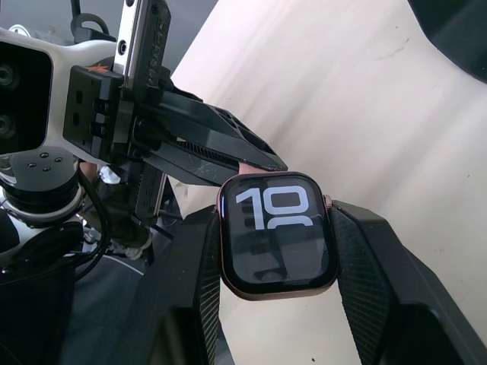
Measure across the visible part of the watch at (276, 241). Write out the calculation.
Real size ≈ 3.8 cm
Opposite edges: (270, 173), (282, 297)
Apparent size = √((282 − 270)² + (297 − 173)²) = 125 px
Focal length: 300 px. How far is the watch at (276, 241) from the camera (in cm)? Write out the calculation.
Depth = focal length × real size ÷ apparent size = 300 × 3.8 ÷ 125 = 9.1 cm
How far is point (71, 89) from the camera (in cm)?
13.0
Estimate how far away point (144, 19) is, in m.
0.124
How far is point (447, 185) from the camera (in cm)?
14.2
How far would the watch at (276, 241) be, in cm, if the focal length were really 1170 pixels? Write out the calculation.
Depth = focal length × real size ÷ apparent size = 1170 × 3.8 ÷ 125 = 35.6 cm
